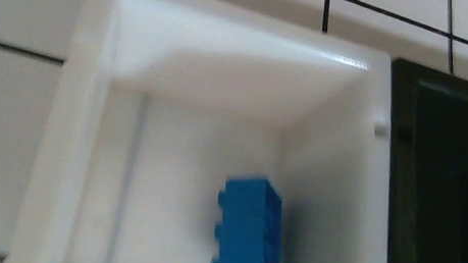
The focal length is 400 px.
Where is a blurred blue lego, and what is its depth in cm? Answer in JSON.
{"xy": [249, 234], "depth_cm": 17.3}
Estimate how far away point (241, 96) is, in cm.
19.0
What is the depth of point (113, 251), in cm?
19.0
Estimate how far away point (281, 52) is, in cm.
15.6
